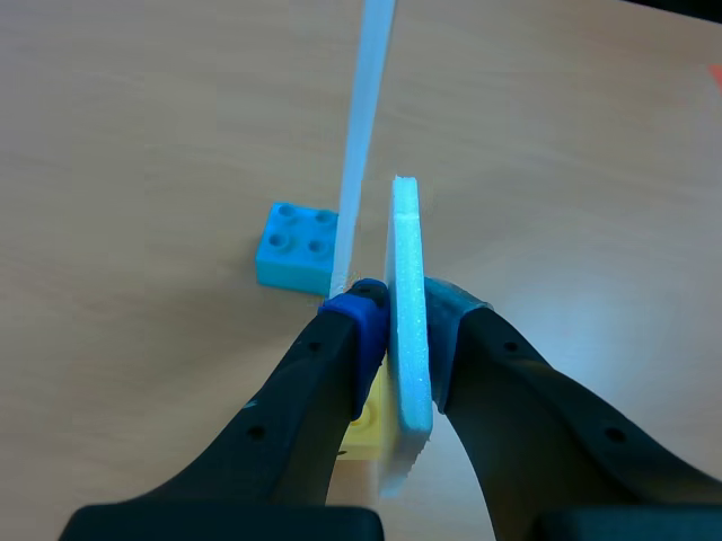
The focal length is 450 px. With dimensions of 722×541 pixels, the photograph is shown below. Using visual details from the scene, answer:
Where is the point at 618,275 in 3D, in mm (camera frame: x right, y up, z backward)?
(127, 2, -220)

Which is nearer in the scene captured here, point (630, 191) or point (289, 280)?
point (289, 280)

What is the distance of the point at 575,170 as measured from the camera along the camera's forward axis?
259 millimetres

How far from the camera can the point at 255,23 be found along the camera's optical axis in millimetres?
294

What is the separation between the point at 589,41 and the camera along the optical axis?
0.349m

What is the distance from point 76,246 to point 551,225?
0.224m

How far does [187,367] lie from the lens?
16.3cm

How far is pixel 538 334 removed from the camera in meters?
0.194

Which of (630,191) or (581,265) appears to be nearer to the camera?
(581,265)

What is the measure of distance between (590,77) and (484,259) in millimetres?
205

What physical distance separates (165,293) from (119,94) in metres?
0.132

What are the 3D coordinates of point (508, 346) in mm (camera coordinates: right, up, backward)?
(35, -16, -107)

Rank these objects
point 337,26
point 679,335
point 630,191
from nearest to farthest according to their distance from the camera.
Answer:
point 679,335, point 630,191, point 337,26

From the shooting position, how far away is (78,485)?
138 mm

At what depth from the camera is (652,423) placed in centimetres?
17.9

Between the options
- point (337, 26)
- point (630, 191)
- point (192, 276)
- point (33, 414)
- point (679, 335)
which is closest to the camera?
point (33, 414)

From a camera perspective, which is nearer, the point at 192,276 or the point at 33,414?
the point at 33,414

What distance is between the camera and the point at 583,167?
0.262 meters

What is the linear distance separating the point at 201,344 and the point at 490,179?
0.560 feet

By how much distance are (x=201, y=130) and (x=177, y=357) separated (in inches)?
5.02

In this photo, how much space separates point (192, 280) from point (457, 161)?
0.153 m

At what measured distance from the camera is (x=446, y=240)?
0.215 meters

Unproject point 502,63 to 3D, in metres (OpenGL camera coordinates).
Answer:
(0.097, 0.153, -0.311)
